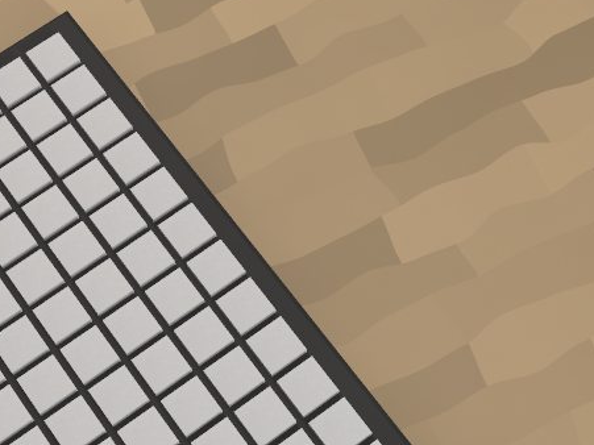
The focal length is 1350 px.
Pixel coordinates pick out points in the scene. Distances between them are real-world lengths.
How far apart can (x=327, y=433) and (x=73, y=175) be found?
140mm

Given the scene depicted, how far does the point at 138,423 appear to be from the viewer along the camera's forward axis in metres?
0.483

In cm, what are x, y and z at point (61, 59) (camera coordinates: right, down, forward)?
(-9.5, -6.6, 54.0)

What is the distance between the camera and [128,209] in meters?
0.514

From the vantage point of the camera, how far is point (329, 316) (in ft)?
1.692

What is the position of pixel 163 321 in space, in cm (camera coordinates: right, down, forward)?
(-4.9, 3.7, 50.0)

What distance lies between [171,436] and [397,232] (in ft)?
0.396

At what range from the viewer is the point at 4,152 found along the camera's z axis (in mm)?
524

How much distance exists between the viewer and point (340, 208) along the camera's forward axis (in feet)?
1.748

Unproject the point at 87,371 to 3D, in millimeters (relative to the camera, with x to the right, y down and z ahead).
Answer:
(-76, 55, 490)

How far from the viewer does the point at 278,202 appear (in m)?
0.534

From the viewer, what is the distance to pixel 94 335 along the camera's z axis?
495 millimetres

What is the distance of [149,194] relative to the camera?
1.696 feet

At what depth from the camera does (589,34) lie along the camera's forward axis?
1.845ft
